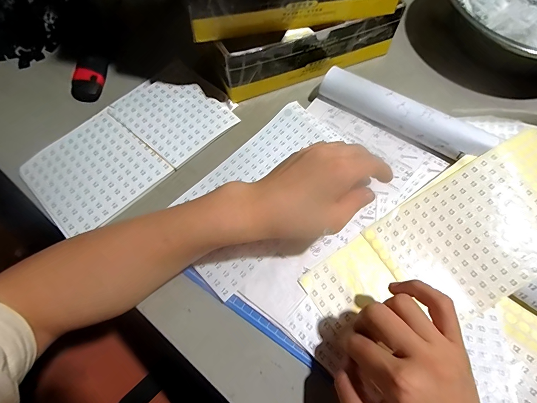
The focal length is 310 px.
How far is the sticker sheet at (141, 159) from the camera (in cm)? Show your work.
Edge pixels: (43, 208), (204, 93)
Real size ≈ 24.2 cm
Apparent size = sqrt((204 - 43)^2 + (208 - 93)^2) = 198 px
Distance = focal length * real size / apparent size = 310 * 24.2 / 198 = 37.9 cm
